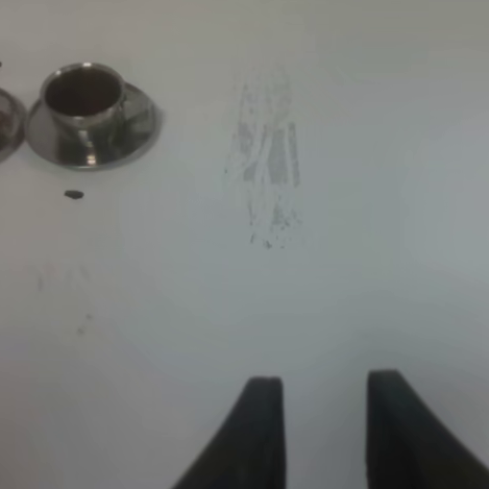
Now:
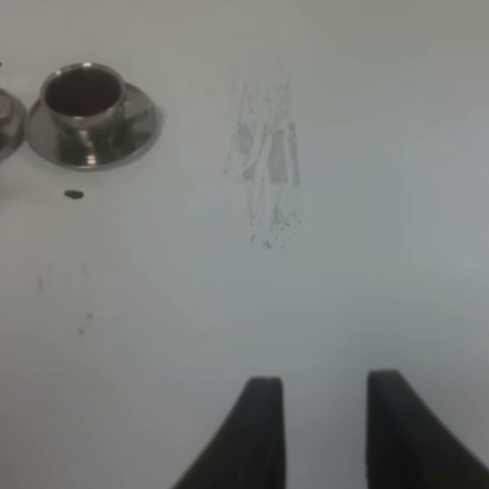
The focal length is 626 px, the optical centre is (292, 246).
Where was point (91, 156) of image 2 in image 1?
[91, 156]
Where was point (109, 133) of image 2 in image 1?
[109, 133]
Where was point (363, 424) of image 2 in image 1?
[363, 425]
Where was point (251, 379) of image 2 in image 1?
[251, 379]
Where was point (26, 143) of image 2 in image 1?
[26, 143]
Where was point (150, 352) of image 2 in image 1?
[150, 353]
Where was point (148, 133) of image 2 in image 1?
[148, 133]
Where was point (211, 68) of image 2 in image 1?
[211, 68]
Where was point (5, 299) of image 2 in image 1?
[5, 299]
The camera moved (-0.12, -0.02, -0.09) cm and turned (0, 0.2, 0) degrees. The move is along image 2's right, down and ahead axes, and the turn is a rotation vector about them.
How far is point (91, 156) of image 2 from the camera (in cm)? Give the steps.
Same point in image 1: (91, 156)
Lens distortion: small
With the camera's turn undone = (91, 156) rotated by (0, -0.2, 0) degrees = (89, 156)
Shift in x = 89 − 91 = -2 px, too small to triangulate
Depth ≈ 45.0 cm
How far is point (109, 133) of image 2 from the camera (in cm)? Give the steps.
Same point in image 1: (109, 133)
Lens distortion: small
With the camera's turn undone = (109, 133) rotated by (0, -0.2, 0) degrees = (107, 133)
Shift in x = 107 − 109 = -2 px, too small to triangulate
Depth ≈ 45.0 cm
